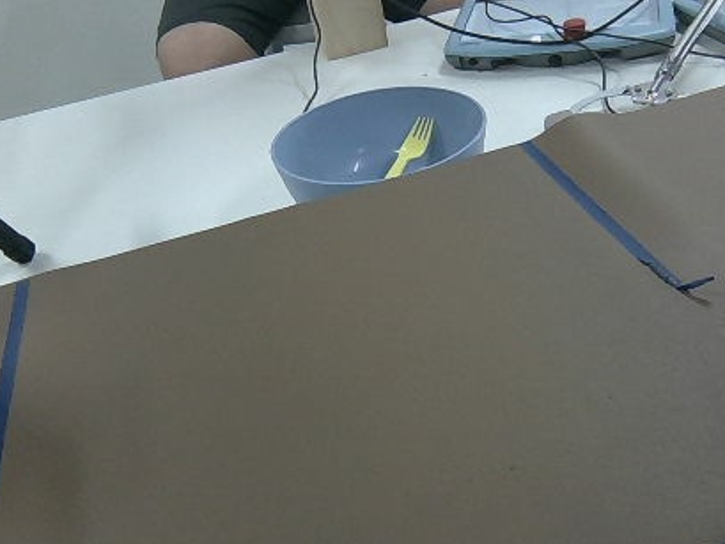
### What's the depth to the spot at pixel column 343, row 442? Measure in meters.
0.428 meters

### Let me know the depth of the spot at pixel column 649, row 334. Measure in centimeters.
45.0 centimeters

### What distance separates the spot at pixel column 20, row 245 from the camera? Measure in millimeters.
846 millimeters

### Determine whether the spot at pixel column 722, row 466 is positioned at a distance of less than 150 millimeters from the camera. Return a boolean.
false

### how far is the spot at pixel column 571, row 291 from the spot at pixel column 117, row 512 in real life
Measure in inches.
11.1 inches

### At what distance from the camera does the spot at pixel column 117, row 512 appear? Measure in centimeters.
41.8 centimeters

